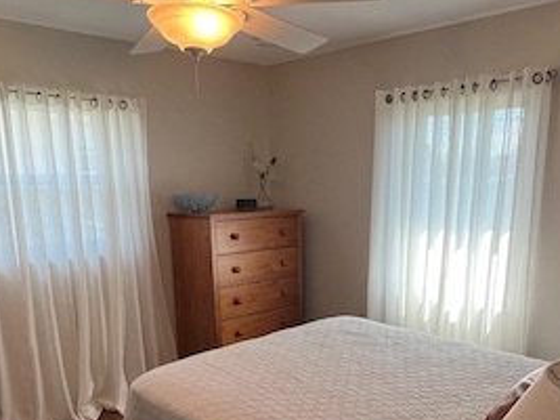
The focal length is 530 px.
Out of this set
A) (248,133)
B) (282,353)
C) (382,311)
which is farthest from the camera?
(248,133)

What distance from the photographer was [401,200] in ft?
11.7

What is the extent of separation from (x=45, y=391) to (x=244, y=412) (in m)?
1.96

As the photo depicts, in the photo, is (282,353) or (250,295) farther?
(250,295)

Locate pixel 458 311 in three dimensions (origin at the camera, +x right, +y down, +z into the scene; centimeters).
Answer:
(114, 67, 327)

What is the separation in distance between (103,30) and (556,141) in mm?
2718

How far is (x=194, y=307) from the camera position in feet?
12.5

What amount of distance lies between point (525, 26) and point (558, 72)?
330mm

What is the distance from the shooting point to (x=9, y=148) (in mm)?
3164

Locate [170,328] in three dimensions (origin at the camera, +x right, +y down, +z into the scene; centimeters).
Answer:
(-82, 92, 389)

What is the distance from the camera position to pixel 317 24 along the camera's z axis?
3397 millimetres

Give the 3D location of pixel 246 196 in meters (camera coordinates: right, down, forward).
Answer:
(-0.27, -0.06, 4.48)

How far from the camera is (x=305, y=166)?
170 inches

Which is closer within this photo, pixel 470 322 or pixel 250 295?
pixel 470 322

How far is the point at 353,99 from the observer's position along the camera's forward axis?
3953mm

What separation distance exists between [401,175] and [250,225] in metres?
1.09

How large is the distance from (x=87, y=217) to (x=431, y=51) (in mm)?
2385

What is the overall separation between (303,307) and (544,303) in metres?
1.93

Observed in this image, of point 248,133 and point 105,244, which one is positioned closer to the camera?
point 105,244

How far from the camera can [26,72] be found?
335 cm

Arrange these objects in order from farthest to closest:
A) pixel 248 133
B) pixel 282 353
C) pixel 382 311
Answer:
pixel 248 133 > pixel 382 311 > pixel 282 353

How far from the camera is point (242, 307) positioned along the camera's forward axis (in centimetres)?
379

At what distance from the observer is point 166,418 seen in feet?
6.57
